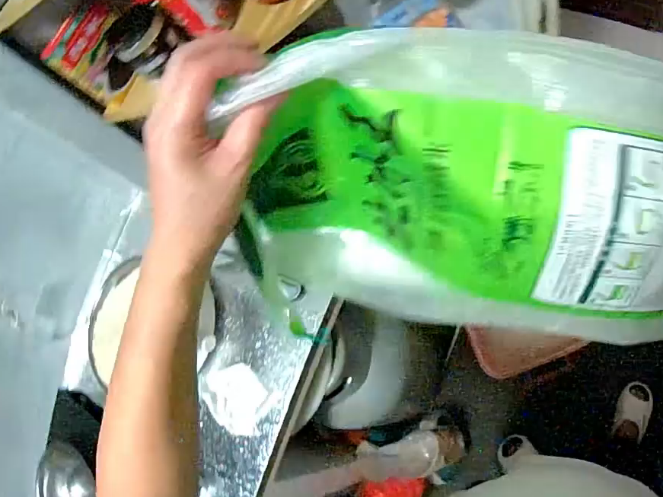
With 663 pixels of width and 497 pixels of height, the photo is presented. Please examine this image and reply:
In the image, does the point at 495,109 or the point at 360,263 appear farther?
the point at 360,263

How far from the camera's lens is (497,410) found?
119.1cm

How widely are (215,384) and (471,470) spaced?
901 millimetres

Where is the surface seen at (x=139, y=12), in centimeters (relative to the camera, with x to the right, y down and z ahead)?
(-23.9, -28.1, 47.4)

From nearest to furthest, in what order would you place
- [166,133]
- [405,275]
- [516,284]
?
[166,133] < [516,284] < [405,275]

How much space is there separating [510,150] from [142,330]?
0.265 meters

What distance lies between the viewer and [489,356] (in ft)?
3.679

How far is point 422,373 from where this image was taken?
1.135 metres

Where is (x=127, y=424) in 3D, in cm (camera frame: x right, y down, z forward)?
(-14.3, 11.2, 28.1)

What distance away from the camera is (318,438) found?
1.072 metres

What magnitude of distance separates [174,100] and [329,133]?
117 millimetres

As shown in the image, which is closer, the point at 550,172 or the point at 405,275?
the point at 550,172

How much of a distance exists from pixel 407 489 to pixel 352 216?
3.454 ft

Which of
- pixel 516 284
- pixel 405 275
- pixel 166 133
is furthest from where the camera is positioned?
pixel 405 275

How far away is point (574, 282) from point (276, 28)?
43.0 centimetres

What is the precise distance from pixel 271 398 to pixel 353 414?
32.1 centimetres

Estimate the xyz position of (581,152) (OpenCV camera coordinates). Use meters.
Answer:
(0.158, -0.066, 0.269)

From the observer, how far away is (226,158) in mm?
271

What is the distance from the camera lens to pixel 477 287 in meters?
0.363

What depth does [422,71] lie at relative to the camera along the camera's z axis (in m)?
0.258

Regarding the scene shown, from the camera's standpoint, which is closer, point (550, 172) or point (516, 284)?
point (550, 172)

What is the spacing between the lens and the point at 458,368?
1.189 metres

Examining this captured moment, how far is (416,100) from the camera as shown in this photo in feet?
0.886
